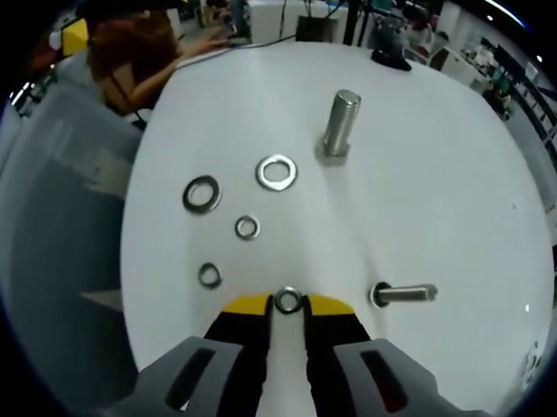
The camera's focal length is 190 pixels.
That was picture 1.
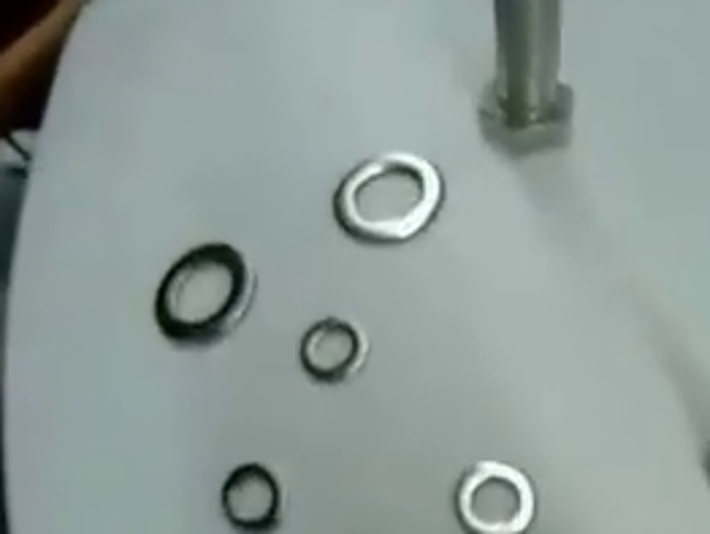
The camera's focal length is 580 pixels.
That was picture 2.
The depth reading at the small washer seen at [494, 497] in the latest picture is 0.125 meters.
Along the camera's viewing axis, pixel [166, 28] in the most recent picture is 0.304 meters out.
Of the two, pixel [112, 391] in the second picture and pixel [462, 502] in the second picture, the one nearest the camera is pixel [462, 502] in the second picture.
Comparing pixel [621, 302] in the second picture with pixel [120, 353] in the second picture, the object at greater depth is pixel [120, 353] in the second picture.
